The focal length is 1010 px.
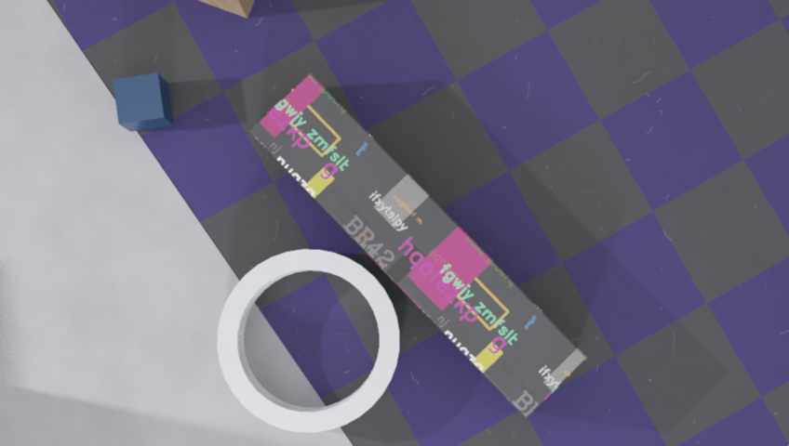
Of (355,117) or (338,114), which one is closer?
(338,114)

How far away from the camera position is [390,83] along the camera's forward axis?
57.3cm

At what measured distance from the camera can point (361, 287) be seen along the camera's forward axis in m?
0.540

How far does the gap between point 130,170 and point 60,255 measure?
0.061 m

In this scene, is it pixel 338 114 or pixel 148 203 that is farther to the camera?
pixel 148 203

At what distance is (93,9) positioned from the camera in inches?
22.68

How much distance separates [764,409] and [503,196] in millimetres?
186

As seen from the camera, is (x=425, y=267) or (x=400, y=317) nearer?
(x=425, y=267)

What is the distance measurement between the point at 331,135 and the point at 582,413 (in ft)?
0.678

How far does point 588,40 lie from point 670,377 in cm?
19.5

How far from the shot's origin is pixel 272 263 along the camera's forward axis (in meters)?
0.541

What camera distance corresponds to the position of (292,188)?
568 millimetres

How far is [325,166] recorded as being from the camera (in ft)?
1.742

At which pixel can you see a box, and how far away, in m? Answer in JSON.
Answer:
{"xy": [418, 245], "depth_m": 0.528}

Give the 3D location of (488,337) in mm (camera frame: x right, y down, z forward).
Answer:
(49, 60, 524)

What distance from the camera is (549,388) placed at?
0.522 m

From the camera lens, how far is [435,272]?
52.7cm

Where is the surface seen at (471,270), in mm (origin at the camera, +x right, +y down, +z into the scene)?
(40, 25, 527)
